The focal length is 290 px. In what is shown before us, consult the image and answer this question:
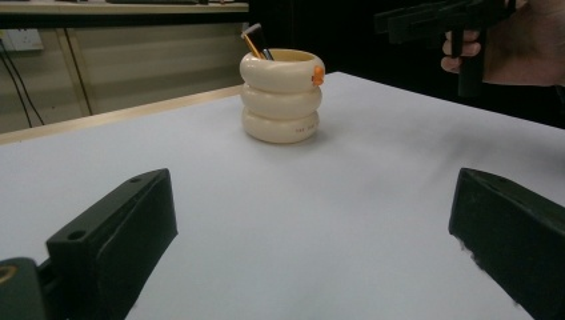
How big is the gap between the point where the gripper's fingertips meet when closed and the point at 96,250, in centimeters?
7.4

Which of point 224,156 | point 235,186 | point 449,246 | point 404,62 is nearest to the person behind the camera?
point 449,246

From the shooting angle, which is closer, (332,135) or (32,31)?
(332,135)

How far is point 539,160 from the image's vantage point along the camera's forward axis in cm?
35.8

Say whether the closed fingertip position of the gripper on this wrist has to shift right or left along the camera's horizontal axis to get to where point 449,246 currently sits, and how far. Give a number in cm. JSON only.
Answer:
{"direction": "right", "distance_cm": 12.3}

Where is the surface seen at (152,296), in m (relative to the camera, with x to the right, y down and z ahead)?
(-0.080, 0.084, 0.177)

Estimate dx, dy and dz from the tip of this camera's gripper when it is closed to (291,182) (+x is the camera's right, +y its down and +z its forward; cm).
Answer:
(-0.1, 1.4, 18.0)

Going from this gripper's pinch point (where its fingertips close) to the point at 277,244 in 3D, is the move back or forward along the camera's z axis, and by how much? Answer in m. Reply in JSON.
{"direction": "forward", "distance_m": 0.107}

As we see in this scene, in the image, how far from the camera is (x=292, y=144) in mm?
362

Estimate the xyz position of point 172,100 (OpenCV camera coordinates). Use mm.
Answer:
(-203, -111, 533)

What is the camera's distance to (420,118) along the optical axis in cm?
46.3

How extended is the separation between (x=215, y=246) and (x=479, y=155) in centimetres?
34.0

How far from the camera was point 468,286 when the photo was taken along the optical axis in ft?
0.646

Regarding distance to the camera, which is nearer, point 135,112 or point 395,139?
point 395,139

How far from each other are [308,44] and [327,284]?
54.96 inches

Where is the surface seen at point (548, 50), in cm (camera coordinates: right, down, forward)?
(26.6, -11.1, 28.7)

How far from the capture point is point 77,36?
3.943 ft

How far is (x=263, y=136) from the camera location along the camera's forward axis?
0.355 m

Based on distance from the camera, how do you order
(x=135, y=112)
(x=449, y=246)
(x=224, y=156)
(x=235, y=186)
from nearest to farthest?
(x=449, y=246) → (x=235, y=186) → (x=224, y=156) → (x=135, y=112)

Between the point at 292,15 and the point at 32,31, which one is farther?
the point at 292,15

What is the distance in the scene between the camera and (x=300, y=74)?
0.316 m

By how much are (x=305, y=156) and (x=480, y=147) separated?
241 mm

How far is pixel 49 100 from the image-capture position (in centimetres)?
120.2

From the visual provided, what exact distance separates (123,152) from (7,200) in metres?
0.105

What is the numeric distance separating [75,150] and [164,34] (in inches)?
52.84

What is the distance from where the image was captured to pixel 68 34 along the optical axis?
1170 millimetres
